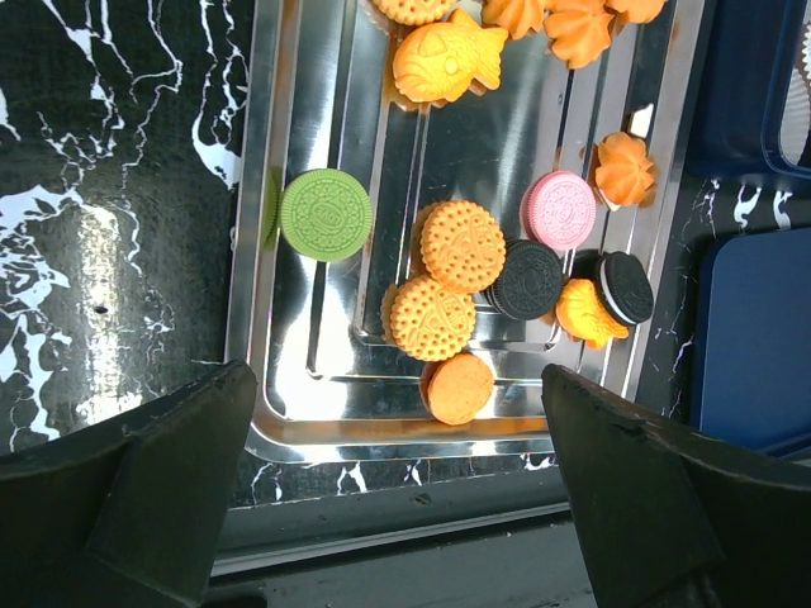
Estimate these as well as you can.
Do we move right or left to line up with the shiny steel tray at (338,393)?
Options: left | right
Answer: left
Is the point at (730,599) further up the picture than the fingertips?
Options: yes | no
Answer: no
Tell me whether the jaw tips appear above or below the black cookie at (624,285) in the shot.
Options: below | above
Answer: below
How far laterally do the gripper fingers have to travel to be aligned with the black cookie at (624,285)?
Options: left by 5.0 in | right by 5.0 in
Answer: right by 5.0 in
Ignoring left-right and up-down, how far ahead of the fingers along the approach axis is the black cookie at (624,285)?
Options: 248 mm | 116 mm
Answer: 116 mm
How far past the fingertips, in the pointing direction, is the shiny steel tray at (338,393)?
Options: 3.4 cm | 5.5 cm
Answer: 5.5 cm
